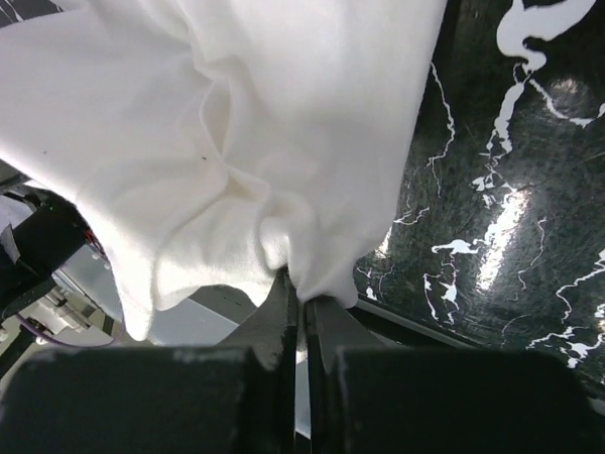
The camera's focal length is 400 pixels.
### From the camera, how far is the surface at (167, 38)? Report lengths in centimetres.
~17.3 centimetres

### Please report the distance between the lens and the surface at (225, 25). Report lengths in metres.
~0.151 metres

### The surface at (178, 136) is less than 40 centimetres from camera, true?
yes

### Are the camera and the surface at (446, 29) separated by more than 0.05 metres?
yes

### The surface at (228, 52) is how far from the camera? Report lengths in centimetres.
~15.7 centimetres

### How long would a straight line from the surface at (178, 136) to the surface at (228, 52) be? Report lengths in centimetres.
~3.9 centimetres

